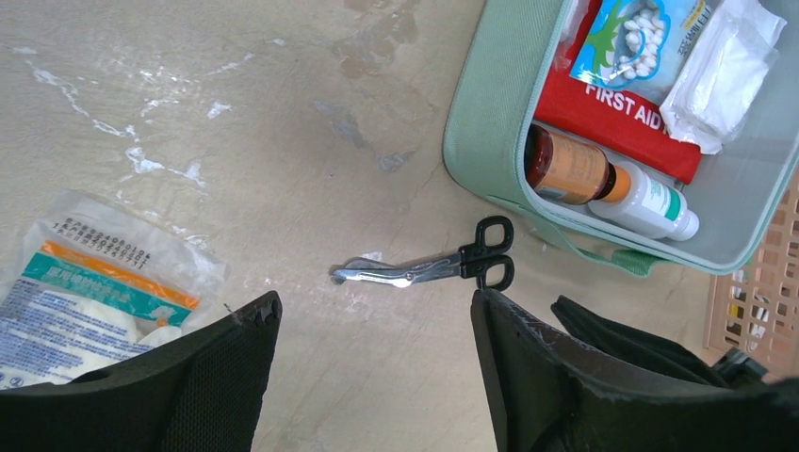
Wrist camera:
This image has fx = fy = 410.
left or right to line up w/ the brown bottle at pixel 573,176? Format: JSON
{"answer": "right"}
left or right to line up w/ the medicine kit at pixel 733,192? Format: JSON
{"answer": "right"}
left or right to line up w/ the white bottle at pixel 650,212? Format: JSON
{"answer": "right"}
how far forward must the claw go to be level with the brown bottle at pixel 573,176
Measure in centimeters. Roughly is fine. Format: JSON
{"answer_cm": 12}
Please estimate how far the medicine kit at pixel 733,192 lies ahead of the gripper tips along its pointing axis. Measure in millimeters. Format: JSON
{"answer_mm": 165}
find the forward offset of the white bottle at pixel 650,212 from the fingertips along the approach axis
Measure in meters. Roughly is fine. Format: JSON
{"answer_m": 0.13}
